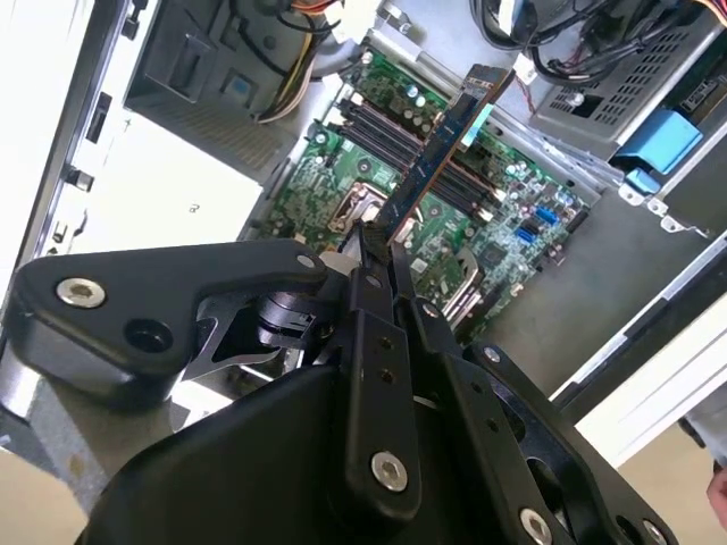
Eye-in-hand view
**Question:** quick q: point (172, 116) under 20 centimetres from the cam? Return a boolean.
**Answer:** false

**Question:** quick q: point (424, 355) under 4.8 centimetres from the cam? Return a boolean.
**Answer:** false

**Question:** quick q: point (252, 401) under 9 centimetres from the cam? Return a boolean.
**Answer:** true

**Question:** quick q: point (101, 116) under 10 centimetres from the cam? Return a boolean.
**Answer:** false

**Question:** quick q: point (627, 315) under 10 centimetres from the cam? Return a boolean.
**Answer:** false

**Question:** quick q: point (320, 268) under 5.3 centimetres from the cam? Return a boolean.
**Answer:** false

